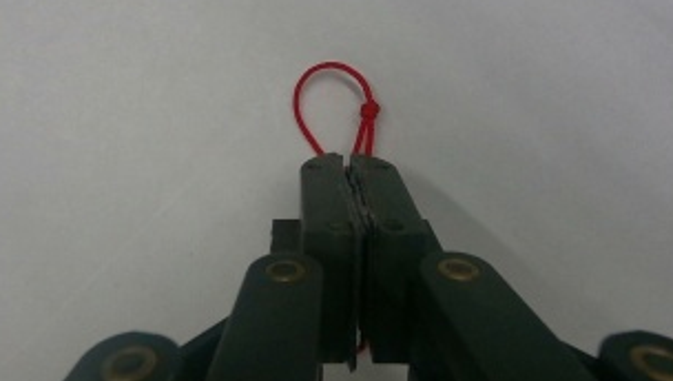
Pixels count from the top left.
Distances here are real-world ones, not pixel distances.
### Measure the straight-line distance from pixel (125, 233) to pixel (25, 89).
About 5.2cm

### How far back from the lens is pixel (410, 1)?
About 12.3cm

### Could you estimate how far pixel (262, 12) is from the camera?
About 12.5cm

